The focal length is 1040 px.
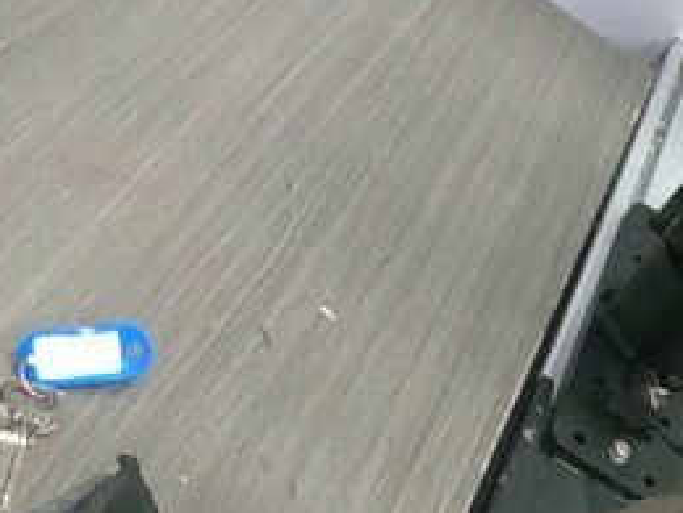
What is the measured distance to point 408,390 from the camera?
1.501ft

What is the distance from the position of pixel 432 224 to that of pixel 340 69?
0.359 ft

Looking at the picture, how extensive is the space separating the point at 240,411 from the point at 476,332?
132 mm

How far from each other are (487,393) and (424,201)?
0.382 ft

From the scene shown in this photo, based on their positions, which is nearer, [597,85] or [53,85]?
[53,85]

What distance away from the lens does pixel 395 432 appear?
440mm

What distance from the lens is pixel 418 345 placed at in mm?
475

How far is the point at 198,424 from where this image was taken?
40.9 centimetres

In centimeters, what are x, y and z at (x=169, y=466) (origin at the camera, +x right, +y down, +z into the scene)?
(-6.4, 8.0, 39.3)

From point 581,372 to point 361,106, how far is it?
0.19 meters

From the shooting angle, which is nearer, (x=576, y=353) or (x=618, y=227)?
(x=576, y=353)

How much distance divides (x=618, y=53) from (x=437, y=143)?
0.21 m

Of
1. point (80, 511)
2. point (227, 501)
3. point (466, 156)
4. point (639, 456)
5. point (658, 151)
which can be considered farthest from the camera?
point (658, 151)

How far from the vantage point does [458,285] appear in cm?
51.0

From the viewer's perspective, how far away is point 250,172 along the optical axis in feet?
1.67

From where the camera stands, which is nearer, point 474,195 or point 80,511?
point 80,511

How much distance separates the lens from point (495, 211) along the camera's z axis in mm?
555

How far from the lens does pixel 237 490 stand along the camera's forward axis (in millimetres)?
397

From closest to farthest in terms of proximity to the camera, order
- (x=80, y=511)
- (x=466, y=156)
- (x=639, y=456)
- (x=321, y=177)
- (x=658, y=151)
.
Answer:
(x=80, y=511), (x=639, y=456), (x=321, y=177), (x=466, y=156), (x=658, y=151)

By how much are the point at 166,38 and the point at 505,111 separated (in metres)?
0.20

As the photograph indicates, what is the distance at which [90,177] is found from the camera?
47.0 centimetres

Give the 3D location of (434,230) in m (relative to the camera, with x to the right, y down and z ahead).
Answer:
(0.048, -0.013, 0.529)

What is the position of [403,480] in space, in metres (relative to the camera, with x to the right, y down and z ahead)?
(0.026, 0.093, 0.425)
